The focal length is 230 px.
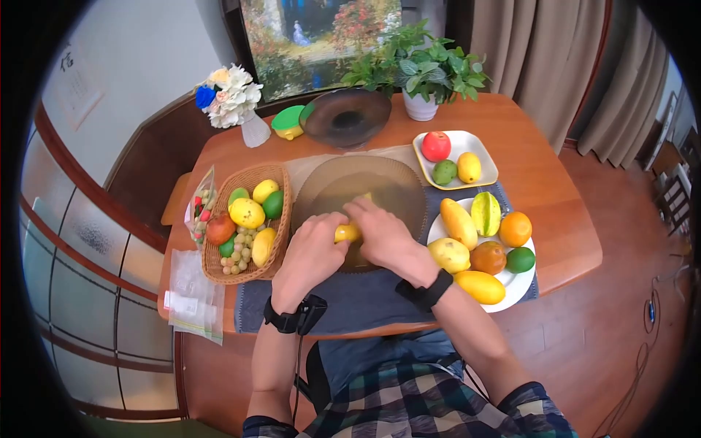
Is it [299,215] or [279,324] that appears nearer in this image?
[279,324]

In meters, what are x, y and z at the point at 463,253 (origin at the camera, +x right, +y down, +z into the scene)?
(0.173, 0.065, 0.370)

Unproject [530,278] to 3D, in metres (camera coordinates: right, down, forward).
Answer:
(0.346, 0.130, 0.367)

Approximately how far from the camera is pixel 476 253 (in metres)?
0.39

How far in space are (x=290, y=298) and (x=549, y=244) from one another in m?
0.57

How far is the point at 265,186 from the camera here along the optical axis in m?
0.51

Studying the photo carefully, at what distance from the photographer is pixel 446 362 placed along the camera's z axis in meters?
0.43

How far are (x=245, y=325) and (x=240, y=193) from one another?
317 mm

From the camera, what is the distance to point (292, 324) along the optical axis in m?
0.28

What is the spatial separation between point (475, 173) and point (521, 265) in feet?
0.76

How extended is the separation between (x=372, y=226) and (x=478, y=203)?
0.25 metres

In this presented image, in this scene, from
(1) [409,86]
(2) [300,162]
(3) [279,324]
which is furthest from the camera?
(2) [300,162]

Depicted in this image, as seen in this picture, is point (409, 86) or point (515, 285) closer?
point (515, 285)

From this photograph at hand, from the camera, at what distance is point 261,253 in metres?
0.41

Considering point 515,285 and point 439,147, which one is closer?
point 515,285

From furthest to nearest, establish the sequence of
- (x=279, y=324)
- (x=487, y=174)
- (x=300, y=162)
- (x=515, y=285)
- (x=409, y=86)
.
(x=300, y=162) > (x=487, y=174) > (x=409, y=86) > (x=515, y=285) > (x=279, y=324)

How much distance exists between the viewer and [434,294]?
281mm

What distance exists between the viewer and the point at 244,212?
16.62 inches

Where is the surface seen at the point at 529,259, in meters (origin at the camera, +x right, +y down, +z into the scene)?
(0.326, 0.085, 0.355)

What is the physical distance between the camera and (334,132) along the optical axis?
58.3 centimetres

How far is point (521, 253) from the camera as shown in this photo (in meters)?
0.36

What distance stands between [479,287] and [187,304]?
65.3 centimetres

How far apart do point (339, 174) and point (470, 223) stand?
287 millimetres
